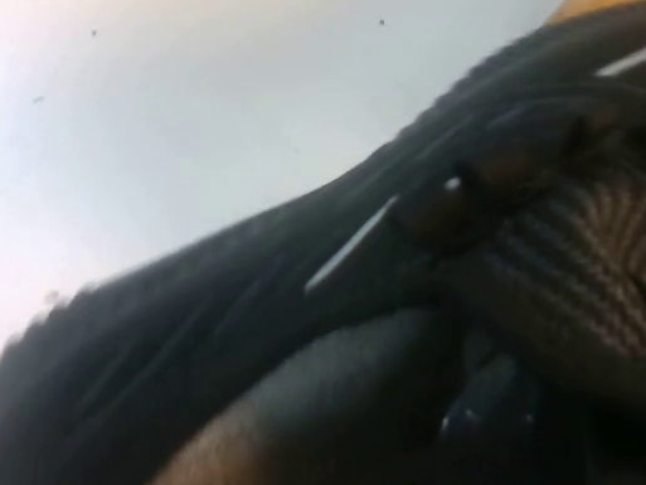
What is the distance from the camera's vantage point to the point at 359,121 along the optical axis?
41.8cm

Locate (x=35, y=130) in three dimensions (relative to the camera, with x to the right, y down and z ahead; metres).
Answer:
(-0.165, -0.065, 0.436)

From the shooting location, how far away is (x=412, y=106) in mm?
413

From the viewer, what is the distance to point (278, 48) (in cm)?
42.4

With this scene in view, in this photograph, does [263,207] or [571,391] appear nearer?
[571,391]

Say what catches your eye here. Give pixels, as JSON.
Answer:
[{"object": "silvery lace accent", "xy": [350, 245]}]

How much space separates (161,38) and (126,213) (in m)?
0.10

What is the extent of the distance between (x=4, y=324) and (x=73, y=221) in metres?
0.07

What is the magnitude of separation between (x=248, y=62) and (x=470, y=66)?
12.2cm

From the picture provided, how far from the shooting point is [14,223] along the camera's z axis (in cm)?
43.6

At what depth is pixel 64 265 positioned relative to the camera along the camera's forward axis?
1.412 feet

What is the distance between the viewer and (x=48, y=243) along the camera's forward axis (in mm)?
433

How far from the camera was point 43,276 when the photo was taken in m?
0.43

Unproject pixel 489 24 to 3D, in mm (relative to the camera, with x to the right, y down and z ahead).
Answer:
(89, -117, 411)

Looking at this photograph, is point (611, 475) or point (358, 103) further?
point (358, 103)

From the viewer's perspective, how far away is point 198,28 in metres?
0.43

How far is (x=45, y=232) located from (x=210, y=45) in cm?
14.2
